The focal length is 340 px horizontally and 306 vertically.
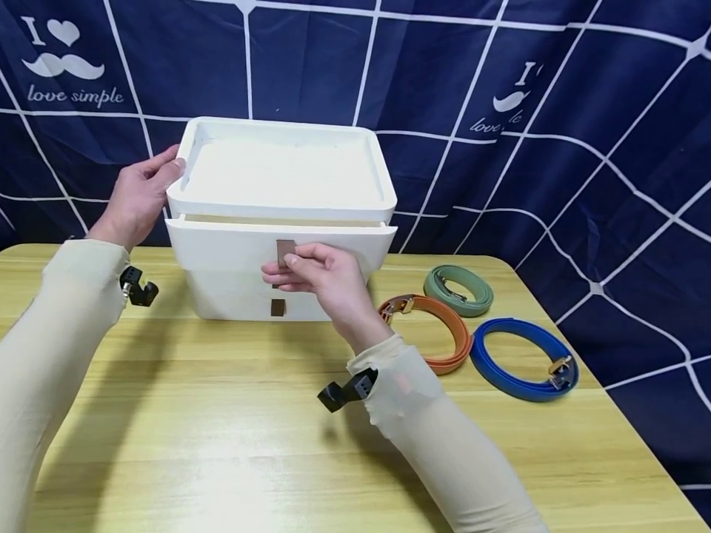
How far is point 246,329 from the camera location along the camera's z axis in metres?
0.54

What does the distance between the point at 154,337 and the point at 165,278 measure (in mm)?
130

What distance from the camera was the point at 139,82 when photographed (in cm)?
41.8

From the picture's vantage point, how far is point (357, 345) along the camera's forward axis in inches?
14.13

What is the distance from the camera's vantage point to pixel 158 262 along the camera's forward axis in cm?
59.3

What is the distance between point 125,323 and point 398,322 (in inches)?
17.49

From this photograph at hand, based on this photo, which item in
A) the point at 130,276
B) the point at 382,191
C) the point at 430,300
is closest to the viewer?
the point at 130,276

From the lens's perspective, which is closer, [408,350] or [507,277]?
[408,350]

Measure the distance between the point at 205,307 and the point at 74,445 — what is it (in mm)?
238

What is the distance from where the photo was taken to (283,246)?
393 millimetres

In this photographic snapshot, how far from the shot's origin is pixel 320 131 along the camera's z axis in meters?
0.52

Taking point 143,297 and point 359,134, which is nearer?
point 143,297

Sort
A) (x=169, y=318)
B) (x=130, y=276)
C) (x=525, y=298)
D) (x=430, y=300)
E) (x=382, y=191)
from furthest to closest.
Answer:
1. (x=525, y=298)
2. (x=430, y=300)
3. (x=169, y=318)
4. (x=382, y=191)
5. (x=130, y=276)

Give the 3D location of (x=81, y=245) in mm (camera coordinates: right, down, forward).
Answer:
(-263, -23, 296)

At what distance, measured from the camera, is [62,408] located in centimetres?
25.6

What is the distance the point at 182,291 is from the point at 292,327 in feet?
0.68

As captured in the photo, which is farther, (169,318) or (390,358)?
(169,318)

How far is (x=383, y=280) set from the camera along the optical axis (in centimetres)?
68.4

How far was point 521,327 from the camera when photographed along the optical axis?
0.62 metres

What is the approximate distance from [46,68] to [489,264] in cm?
84.7

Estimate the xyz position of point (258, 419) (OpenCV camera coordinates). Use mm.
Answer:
(-126, 220, 433)

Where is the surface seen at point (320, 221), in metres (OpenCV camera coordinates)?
(-0.042, -0.061, 0.412)

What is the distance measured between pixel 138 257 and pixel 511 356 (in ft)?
2.22
